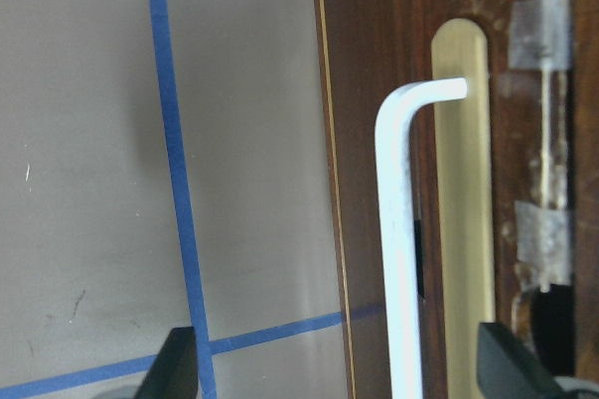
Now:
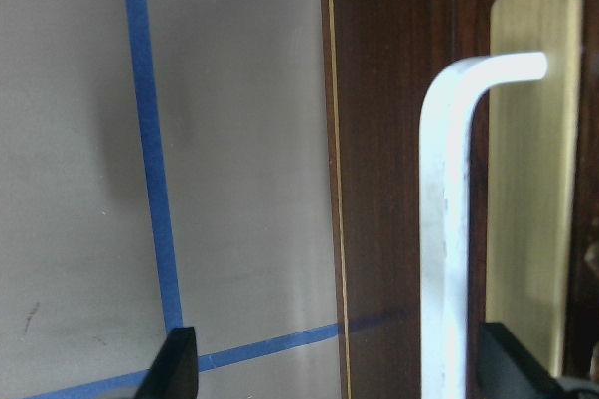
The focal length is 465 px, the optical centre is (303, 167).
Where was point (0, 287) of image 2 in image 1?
[53, 277]
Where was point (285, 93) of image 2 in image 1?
[288, 110]
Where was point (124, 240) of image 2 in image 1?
[154, 237]
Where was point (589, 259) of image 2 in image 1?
[506, 234]
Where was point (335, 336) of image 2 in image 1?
[339, 324]
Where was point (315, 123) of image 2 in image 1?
[315, 135]
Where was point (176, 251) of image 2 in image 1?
[198, 247]
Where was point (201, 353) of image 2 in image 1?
[220, 338]
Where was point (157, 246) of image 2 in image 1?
[182, 242]
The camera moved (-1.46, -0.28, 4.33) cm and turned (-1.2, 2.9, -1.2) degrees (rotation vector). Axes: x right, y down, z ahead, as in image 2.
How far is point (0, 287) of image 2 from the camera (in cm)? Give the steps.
Match in image 1: (53, 277)
Lens distortion: small
Without the rotation = (53, 277) rotated by (1.2, -2.9, 1.2) degrees = (21, 264)
Disparity in y = 264 − 287 = -23 px
Pixels from centre = 264 − 167 = 97 px
Depth = (focal length × move down − pixels from centre × move ahead) / disparity = (465 × (-0.28) − 97 × 4.33) / (-23) = (-130.2 − 420.01) / (-23) = -550.21 / (-23) = 23.9 cm
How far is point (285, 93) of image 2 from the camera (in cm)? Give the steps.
Match in image 1: (288, 110)
Lens distortion: small
Without the rotation = (288, 110) rotated by (1.2, -2.9, 1.2) degrees = (266, 99)
Disparity in x = 266 − 285 = -19 px
Pixels from centre = 266 − 303 = -37 px
Depth = (focal length × move right − pixels from centre × move ahead) / disparity = (465 × (-1.46) − (-37) × 4.33) / (-19) = (-678.9 − (-160.21)) / (-19) = -518.69 / (-19) = 27.3 cm
